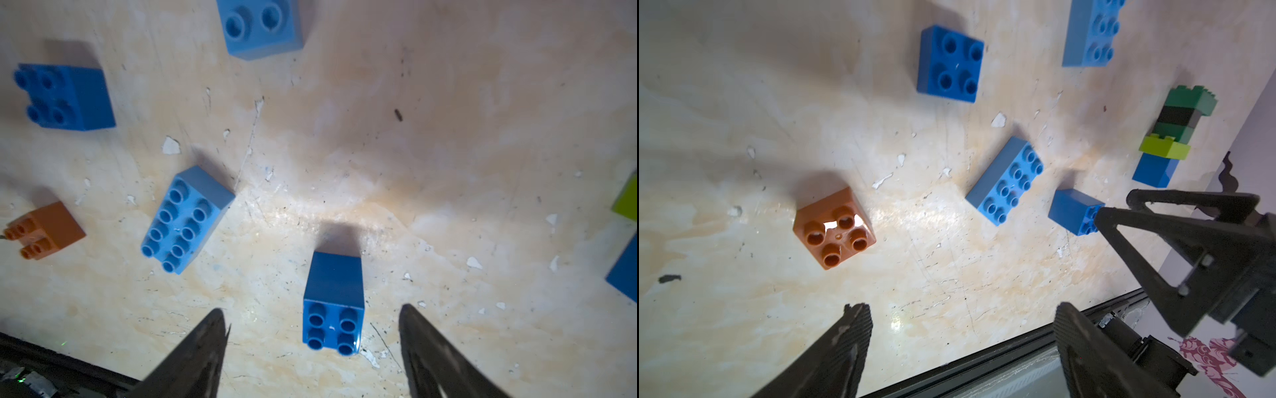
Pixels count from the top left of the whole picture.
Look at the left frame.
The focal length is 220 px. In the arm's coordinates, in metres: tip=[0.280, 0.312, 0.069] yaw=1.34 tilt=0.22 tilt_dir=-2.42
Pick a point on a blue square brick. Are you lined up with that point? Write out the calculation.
Blue square brick: at (332, 303)
Going straight down, the gripper lands at: (328, 245)
Error right in the picture ≈ 0.007 m
Error up in the picture ≈ -0.009 m
Picture right, in the arm's axes = (cos(yaw), sin(yaw)) = (cos(1.34), sin(1.34)) = (0.229, 0.973)
Picture up, in the arm's axes = (-sin(yaw), cos(yaw)) = (-0.973, 0.229)
Move = error right · picture right + error up · picture up = 0.007 · (0.229, 0.973) + (-0.009) · (-0.973, 0.229) = (0.010, 0.005) m
New position = tip + move = (0.280, 0.312) + (0.010, 0.005) = (0.290, 0.317) m
Length of the move = √(0.010² + 0.005²) = 0.011 m
Lined up (within 0.02 m)? 0.011 < 0.02, so yes
